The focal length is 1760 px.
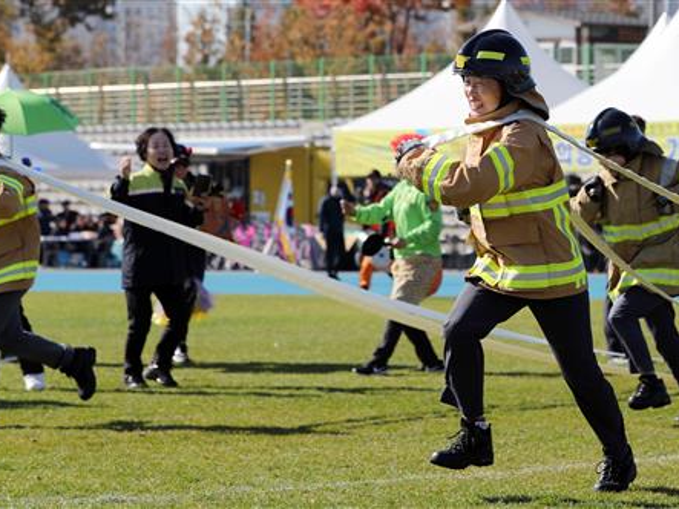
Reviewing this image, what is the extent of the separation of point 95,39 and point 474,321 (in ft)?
228

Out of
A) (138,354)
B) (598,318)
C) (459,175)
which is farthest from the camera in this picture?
(598,318)

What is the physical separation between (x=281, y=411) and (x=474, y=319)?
416cm

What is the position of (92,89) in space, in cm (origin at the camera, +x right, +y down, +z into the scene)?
(-740, -494, 5314)

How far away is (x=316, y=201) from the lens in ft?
148

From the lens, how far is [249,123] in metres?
49.4

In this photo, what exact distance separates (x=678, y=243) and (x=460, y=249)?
84.8 ft

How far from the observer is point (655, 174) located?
10.0 metres

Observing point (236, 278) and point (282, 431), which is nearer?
point (282, 431)

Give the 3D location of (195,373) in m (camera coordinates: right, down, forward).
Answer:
(-1.16, 0.96, 14.23)

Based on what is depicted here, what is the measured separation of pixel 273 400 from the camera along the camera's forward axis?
1201 cm

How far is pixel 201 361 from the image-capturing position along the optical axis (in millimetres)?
15399

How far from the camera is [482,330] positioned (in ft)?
24.0

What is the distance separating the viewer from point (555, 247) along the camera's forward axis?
731 cm

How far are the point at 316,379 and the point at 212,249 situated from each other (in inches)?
242

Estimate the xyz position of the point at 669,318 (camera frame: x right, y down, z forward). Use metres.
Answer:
(1.87, 0.36, 9.98)

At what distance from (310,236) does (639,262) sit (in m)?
26.7

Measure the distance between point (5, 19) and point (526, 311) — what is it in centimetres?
5260

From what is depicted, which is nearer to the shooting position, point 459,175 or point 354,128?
point 459,175

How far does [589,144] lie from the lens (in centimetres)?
1005

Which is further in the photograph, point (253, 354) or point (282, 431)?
point (253, 354)

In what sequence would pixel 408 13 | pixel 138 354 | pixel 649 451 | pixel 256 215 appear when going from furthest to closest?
pixel 408 13 → pixel 256 215 → pixel 138 354 → pixel 649 451

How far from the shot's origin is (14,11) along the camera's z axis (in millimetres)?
73478
